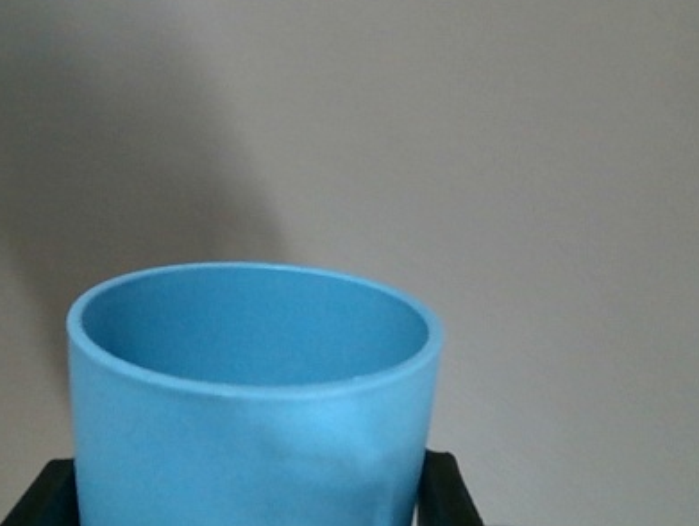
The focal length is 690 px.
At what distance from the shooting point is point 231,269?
17.8cm

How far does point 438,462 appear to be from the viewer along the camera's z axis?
153mm

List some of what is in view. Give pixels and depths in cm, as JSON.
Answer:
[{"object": "cup", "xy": [252, 464], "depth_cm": 11.8}]

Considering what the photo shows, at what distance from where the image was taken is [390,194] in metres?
0.265

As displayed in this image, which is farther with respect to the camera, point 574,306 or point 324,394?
point 574,306

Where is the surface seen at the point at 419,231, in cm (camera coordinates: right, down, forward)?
(2.6, -1.2, 26.8)

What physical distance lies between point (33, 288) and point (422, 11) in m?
0.179

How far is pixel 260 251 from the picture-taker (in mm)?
258

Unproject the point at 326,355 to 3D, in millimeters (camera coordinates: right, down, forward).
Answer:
(-6, 24, 181)

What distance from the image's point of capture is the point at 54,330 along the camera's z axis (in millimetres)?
247

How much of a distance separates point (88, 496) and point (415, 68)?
7.56 inches

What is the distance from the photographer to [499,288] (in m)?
0.274

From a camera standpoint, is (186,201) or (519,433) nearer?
(186,201)

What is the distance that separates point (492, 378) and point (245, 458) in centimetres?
17.4

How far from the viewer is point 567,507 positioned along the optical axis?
0.284 meters

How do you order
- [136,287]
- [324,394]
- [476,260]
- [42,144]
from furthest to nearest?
[476,260], [42,144], [136,287], [324,394]

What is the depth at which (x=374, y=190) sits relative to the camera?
0.865 ft

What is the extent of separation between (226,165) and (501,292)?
0.117 meters
